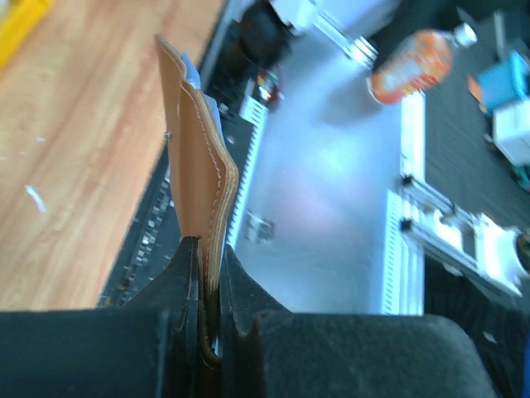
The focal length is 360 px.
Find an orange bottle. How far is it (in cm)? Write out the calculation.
Location: (415, 68)
Opposite edges: (402, 42), (440, 81)
Size in the image = √((440 - 402)² + (81 - 42)²) = 54 px
Actual size ≈ 11.1 cm
Depth = focal length × actual size / size in the image = 360 × 11.1 / 54 = 74.0 cm
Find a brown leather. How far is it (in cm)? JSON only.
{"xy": [203, 167], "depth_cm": 12.4}
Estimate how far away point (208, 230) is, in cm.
11.8
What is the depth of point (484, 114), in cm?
336.6
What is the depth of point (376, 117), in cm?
80.9
